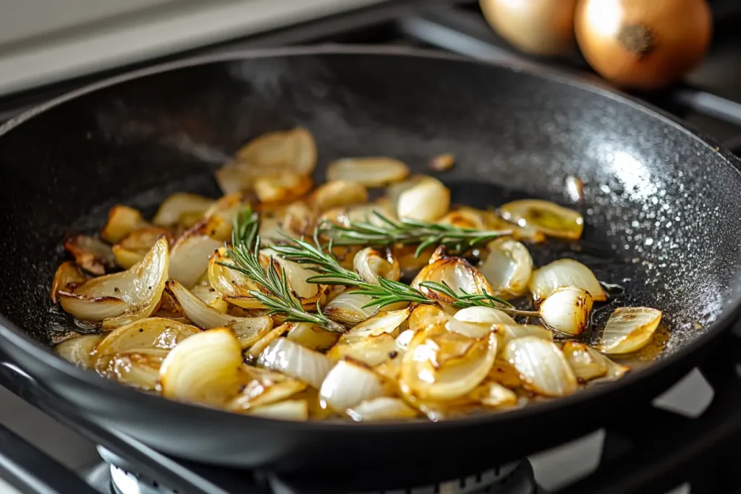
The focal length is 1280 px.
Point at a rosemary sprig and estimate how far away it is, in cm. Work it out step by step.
Pixel: (407, 233)
Opposite edges: (320, 230), (510, 233)
Apparent span = sqrt((510 - 320)**2 + (233 - 230)**2) = 190 px
Physical span ~ 7.6 cm
Depth = focal length * physical span / apparent span = 1280 * 7.6 / 190 = 51.2 cm
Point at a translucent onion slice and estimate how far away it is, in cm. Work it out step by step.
Pixel: (121, 291)
Opposite edges: (72, 314), (166, 269)
Apparent span = sqrt((166 - 72)**2 + (314 - 269)**2) = 104 px
Physical span ~ 3.9 cm
Depth = focal length * physical span / apparent span = 1280 * 3.9 / 104 = 48.0 cm
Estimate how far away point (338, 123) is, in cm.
61.2
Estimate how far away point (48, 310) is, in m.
0.48
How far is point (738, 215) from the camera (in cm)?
47.0
